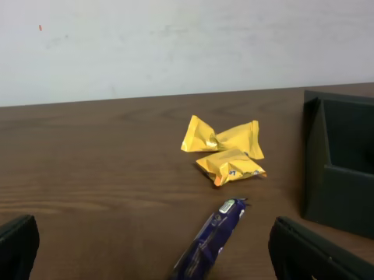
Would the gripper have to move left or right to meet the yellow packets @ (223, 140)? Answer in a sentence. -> Compared with the jaws, the yellow packets @ (223, 140) is off to the right.
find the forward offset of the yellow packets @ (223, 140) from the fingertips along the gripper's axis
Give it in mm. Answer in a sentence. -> The approach depth from the fingertips to the yellow packets @ (223, 140) is about 276 mm.
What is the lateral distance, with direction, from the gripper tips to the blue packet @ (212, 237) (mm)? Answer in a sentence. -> The left/right gap between the gripper fingers and the blue packet @ (212, 237) measures 57 mm right.
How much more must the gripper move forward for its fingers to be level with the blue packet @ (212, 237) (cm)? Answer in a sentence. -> Projected onto the approach axis, the distance from the fingertips to the blue packet @ (212, 237) comes to 10.0 cm.
